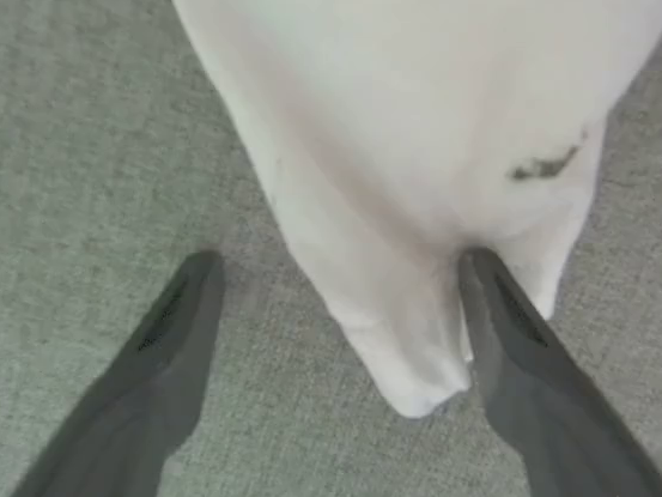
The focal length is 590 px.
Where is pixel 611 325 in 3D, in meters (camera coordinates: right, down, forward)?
(0.049, 0.014, 0.102)

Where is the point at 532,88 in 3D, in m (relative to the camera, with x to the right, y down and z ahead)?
(0.031, -0.025, 0.088)

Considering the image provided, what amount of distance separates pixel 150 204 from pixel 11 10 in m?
0.038

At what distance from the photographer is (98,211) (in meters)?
0.103

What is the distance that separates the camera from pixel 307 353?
4.26 inches

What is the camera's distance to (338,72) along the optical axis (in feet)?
0.290

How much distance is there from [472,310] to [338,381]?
0.029 meters

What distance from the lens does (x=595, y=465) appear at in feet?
0.213

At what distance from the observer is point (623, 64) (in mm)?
85

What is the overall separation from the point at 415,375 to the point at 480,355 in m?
0.019

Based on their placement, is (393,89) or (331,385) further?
(331,385)

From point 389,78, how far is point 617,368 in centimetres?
6.6

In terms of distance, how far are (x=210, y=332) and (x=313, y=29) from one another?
4.8cm

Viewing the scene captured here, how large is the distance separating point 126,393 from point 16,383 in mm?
56

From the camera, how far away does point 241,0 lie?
0.085 metres

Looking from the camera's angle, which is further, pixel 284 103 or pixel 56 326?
pixel 56 326

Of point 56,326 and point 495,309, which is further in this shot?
point 56,326

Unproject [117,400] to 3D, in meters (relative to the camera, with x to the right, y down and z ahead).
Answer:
(-0.025, 0.018, 0.073)

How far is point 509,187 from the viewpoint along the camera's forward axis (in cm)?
9.4

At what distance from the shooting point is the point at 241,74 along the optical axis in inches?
3.53

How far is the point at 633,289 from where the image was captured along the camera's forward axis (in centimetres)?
9.9
